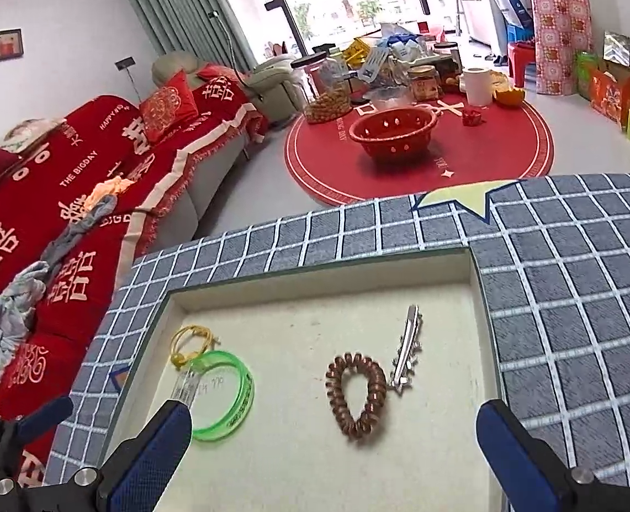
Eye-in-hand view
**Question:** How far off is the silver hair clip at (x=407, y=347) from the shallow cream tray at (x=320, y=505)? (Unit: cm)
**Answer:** 11.9 centimeters

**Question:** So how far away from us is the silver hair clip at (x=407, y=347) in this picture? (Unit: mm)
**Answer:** 219 millimeters

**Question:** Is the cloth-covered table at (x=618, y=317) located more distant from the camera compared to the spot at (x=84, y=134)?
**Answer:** nope

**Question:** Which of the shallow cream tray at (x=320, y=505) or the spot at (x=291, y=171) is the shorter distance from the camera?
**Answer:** the shallow cream tray at (x=320, y=505)

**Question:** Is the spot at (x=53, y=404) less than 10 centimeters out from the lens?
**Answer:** nope

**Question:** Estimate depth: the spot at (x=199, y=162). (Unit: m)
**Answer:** 1.489 meters

